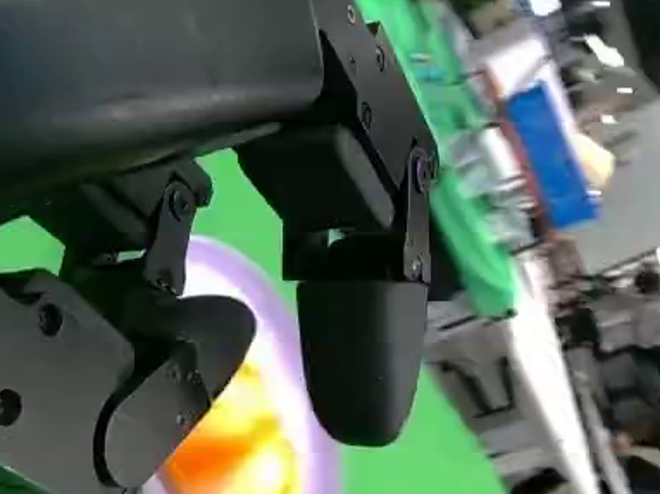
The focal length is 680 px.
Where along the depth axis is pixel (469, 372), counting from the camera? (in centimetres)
The camera is 313.2 cm from pixel (469, 372).
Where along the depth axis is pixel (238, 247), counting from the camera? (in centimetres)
The camera is 48.6 cm from pixel (238, 247).
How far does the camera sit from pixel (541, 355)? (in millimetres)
About 1333 mm from the camera.
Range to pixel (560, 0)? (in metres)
About 5.363 m from the camera.
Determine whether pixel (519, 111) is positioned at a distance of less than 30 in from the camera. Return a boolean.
False
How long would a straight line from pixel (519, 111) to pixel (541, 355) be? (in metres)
It comes to 0.526 m.
